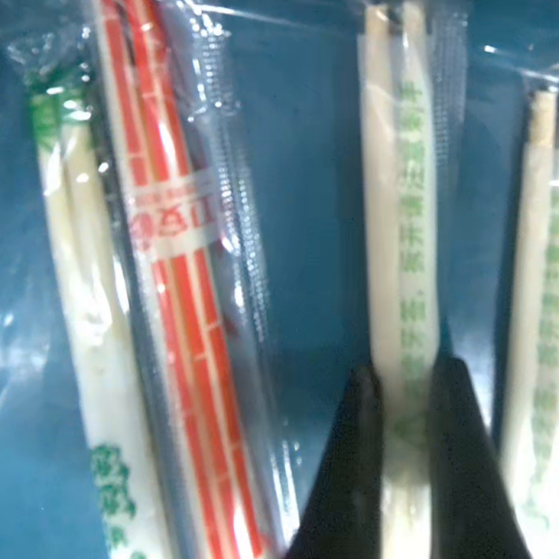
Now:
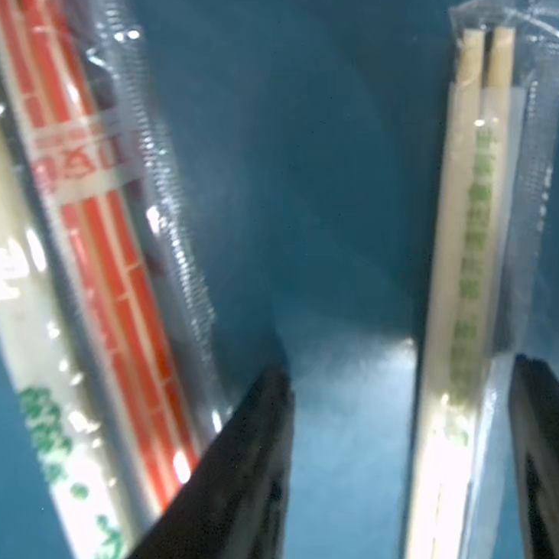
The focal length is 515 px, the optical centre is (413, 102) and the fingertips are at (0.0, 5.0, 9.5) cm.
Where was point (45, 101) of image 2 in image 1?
[148, 161]
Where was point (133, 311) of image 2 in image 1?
[209, 372]
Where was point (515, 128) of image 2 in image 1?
out of view
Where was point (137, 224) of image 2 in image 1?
[218, 283]
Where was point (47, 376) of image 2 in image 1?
[120, 435]
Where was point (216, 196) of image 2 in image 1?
[296, 263]
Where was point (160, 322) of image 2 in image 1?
[232, 385]
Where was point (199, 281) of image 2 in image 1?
[273, 346]
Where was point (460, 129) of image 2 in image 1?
[536, 189]
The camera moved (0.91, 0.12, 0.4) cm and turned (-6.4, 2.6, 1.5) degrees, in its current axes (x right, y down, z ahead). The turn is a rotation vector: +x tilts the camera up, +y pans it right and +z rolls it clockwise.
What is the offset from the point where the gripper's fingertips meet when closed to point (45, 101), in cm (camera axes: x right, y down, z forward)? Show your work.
In image 1: (148, 161)
Lens distortion: small
Corrected for the turn = (148, 161) rotated by (6.4, -2.6, -1.5) degrees = (121, 111)
Shift in x = 121 - 45 = 76 px
Pixels from centre = 121 - 413 = -292 px
Depth = (focal length × move right - pixels from centre × move ahead) / shift = (515 × 0.91 - (-292) × 0.4) / 76 = (468.65 - (-116.8)) / 76 = 585.45 / 76 = 7.7 cm
Right of the camera = (x - centre x) × depth / focal length = (45 - 413) × 7.7 / 515 = -5.5 cm
Down from the camera = (y - centre y) × depth / focal length = (101 - 102) × 7.7 / 515 = 0.0 cm
Offset = (right, down, depth) - fingertips = (-5.5, 0.0, 7.7) - (0.0, 5.0, 9.5) = (-5.5, -5.0, -1.8) cm
Between the fingers? no
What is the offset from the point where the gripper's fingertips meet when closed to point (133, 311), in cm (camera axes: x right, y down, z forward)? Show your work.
In image 1: (209, 372)
Lens distortion: small
Corrected for the turn = (209, 372) rotated by (6.4, -2.6, -1.5) degrees = (199, 312)
Shift in x = 199 - 133 = 66 px
Pixels from centre = 199 - 413 = -214 px
Depth = (focal length × move right - pixels from centre × move ahead) / shift = (515 × 0.91 - (-214) × 0.4) / 66 = (468.65 - (-85.6)) / 66 = 554.25 / 66 = 8.4 cm
Right of the camera ≈ -4.6 cm
Down from the camera ≈ 3.2 cm
Offset = (right, down, depth) - fingertips = (-4.6, 3.2, 8.4) - (0.0, 5.0, 9.5) = (-4.6, -1.8, -1.1) cm
Between the fingers? no
